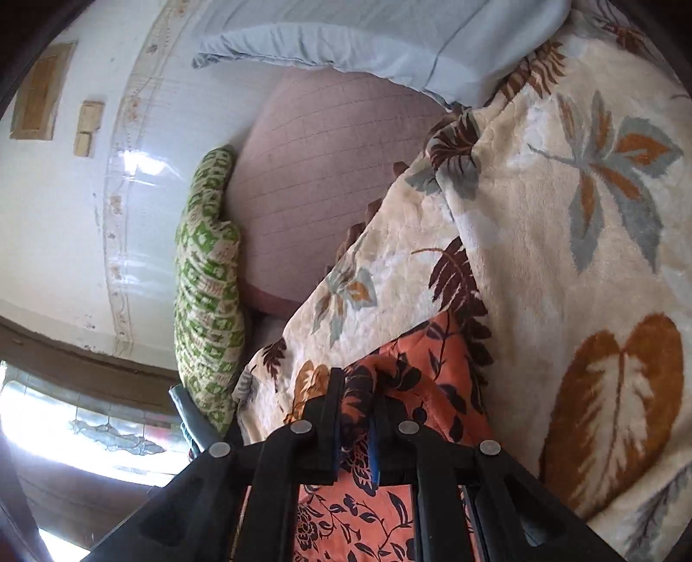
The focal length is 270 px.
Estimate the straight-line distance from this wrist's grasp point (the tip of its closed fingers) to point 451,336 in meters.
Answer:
0.096

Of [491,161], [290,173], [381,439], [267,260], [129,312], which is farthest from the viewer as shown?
[129,312]

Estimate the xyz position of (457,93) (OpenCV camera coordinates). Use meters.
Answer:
(0.101, -0.199, 0.175)

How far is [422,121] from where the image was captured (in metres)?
0.296

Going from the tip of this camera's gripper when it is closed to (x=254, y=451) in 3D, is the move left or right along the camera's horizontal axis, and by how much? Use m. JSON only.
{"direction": "left", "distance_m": 0.030}

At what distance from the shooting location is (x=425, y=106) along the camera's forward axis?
27.8cm

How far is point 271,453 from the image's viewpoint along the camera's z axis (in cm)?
6.3

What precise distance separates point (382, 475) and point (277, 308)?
0.510m

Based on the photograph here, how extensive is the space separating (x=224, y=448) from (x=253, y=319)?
1.942 feet

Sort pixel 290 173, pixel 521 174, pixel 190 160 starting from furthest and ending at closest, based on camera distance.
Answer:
pixel 190 160
pixel 290 173
pixel 521 174

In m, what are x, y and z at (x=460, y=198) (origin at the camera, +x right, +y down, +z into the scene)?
(0.098, -0.095, 0.211)

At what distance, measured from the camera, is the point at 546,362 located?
14.8 centimetres

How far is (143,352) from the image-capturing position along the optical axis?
103.0 centimetres

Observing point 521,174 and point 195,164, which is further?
point 195,164

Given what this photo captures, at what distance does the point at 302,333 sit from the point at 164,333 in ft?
3.212

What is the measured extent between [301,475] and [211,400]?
63.0cm

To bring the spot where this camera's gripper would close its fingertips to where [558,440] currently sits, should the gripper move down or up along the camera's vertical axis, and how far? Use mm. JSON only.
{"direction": "down", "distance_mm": 59}

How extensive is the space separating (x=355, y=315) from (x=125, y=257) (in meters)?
0.880

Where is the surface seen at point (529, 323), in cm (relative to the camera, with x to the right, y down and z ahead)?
(13.3, 1.5, 16.5)

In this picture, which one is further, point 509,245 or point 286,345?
point 286,345

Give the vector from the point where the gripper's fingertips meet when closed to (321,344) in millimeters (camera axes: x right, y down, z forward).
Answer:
(-46, 25, 267)

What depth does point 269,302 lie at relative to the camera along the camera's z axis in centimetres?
53.0

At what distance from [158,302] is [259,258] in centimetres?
75.0

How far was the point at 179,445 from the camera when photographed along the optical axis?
906 millimetres

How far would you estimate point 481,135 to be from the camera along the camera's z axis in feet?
0.668

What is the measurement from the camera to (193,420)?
55.6 cm
